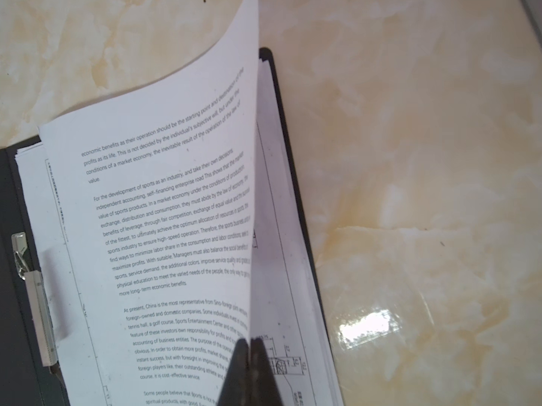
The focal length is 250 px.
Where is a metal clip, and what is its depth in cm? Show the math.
Pixel: (31, 276)
Opposite edges: (18, 232), (54, 363)
Size in pixels = √((54 - 18)² + (363 - 232)²) = 136 px
Actual size ≈ 10.6 cm
Distance from the camera = focal length × actual size / size in pixels = 250 × 10.6 / 136 = 19.5 cm
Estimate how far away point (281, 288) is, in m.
0.17
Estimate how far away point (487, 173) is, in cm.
13.9
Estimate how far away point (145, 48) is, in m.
0.18
